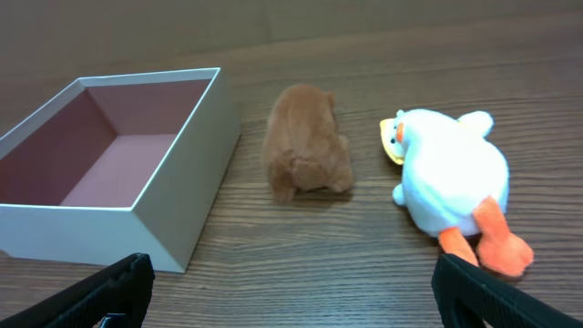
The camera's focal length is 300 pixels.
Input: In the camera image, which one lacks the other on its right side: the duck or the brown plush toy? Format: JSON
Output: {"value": "the duck"}
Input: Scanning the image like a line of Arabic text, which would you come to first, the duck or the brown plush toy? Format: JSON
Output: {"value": "the duck"}
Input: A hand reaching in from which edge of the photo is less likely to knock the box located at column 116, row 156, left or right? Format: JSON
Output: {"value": "right"}
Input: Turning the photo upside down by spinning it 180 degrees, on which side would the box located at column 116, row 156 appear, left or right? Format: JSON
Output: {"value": "right"}
